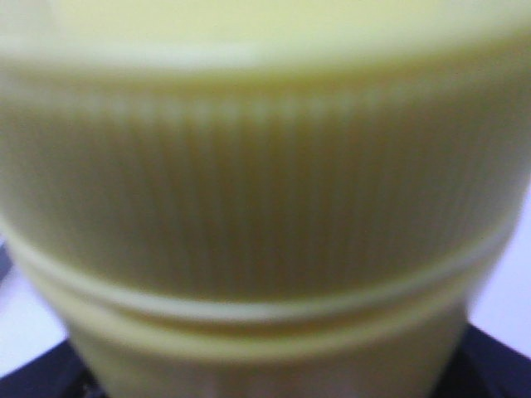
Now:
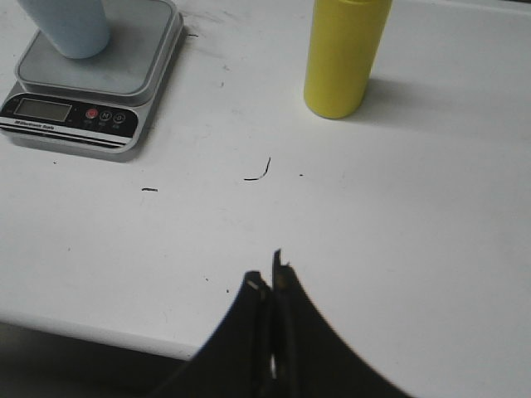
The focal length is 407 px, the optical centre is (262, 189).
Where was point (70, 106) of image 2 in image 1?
out of view
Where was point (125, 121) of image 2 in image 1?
out of view
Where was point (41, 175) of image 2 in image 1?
out of view
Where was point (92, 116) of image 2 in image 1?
out of view
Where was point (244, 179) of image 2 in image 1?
out of view
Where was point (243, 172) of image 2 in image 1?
out of view
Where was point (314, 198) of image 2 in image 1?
out of view
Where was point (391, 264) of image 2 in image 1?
out of view
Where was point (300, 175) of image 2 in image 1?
out of view
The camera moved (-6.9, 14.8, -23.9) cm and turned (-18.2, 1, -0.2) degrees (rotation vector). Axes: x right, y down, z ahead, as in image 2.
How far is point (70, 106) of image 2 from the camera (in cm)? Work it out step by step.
In image 1: out of view, so can't triangulate
Depth ~ 41.5 cm
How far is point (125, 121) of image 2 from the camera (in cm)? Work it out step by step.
In image 1: out of view, so can't triangulate
Depth ~ 40.8 cm
